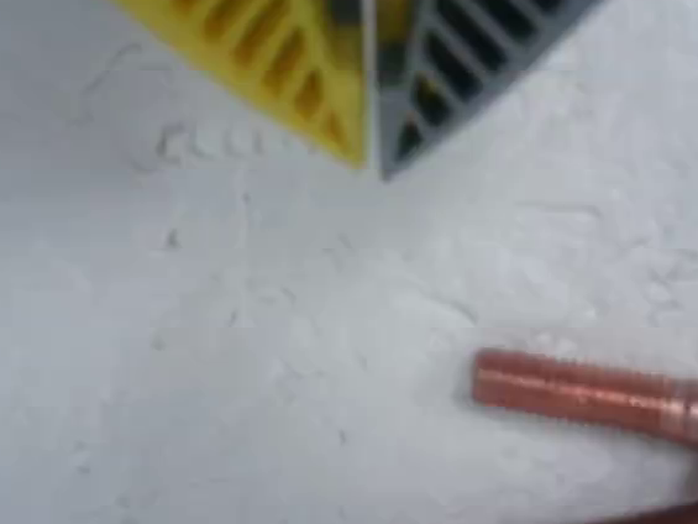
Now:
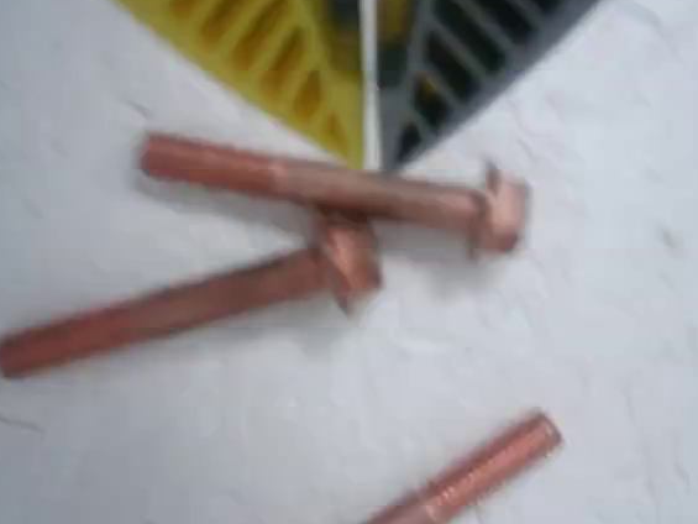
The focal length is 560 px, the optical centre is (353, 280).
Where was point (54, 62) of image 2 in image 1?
out of view
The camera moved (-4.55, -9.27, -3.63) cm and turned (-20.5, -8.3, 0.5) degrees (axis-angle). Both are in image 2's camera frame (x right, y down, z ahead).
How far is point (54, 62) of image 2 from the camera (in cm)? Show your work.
Match in image 1: out of view, so can't triangulate
Depth ≈ 25.1 cm
